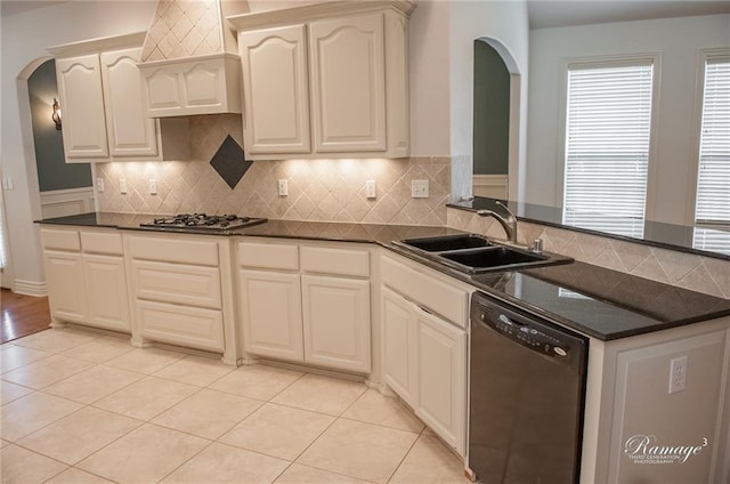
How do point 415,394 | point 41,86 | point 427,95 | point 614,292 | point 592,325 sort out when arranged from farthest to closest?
point 41,86 → point 427,95 → point 415,394 → point 614,292 → point 592,325

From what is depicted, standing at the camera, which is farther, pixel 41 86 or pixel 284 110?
pixel 41 86

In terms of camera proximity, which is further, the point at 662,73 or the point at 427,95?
the point at 662,73

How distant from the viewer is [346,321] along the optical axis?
3.20 m

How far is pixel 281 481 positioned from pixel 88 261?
270cm

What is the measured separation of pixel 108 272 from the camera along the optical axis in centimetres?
407

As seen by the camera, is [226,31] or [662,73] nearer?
[226,31]

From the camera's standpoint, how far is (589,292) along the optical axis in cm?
193

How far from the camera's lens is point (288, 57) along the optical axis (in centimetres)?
338

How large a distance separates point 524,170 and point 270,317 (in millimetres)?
3209

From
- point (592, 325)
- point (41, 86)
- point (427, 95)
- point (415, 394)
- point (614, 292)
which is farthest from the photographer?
point (41, 86)

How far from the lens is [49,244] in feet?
14.2

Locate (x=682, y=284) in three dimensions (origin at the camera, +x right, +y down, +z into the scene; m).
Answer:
(1.18, 0.16, 1.96)

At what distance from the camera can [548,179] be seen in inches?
220

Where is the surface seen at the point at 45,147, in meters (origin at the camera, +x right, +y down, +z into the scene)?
(-3.55, -1.04, 5.85)

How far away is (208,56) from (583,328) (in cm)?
297

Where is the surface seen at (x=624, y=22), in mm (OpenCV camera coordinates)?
(2522, -2134, 5117)

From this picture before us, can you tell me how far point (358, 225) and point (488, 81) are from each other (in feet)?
9.71

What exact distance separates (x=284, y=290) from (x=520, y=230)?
1513 mm

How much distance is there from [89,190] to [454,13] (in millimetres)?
5019

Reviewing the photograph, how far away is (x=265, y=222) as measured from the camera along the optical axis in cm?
387

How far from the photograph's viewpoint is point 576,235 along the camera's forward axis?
240 centimetres

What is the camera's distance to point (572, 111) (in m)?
5.45
